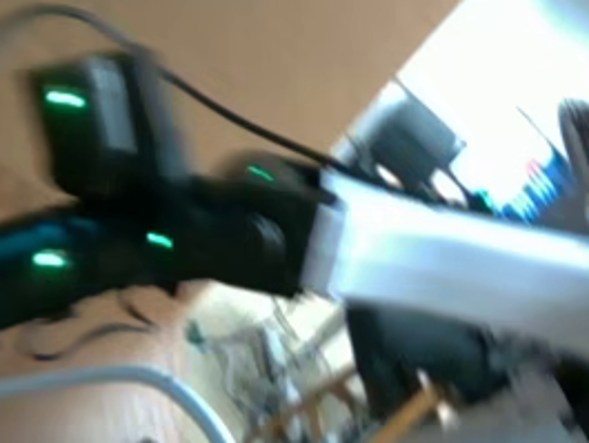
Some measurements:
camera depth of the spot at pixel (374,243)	36 cm
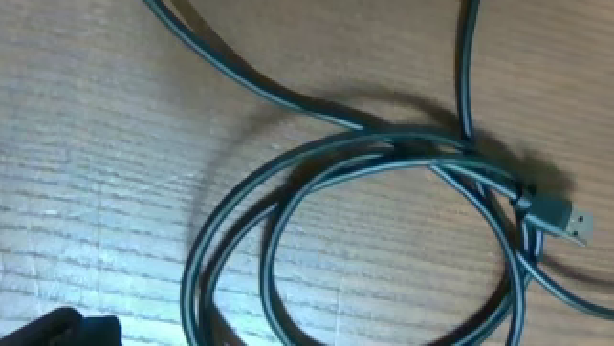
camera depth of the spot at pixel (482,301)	25 cm
